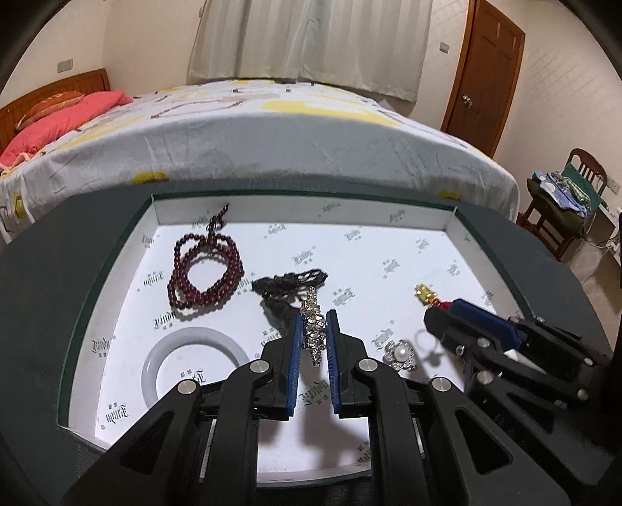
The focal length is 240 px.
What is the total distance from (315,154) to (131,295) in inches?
12.80

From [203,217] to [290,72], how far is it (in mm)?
1593

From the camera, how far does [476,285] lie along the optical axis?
0.20 metres

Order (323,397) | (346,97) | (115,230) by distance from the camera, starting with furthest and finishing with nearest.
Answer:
(346,97) → (115,230) → (323,397)

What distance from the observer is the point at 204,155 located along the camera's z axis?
0.33 m

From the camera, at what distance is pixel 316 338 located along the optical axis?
0.423ft

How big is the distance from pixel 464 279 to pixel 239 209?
231 mm

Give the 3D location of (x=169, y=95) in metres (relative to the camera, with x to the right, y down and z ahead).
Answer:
(-0.683, -0.779, 0.766)

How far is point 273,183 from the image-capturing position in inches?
13.42

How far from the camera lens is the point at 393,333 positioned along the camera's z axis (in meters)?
0.16

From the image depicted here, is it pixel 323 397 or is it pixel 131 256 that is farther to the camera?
pixel 131 256

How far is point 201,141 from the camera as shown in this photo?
322mm

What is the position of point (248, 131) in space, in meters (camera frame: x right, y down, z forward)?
(-0.103, -0.204, 0.329)

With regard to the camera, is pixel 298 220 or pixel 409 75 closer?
pixel 298 220

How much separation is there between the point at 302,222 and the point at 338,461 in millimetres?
200

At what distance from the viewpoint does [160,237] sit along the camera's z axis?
19.3 cm

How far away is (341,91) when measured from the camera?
3.761 feet
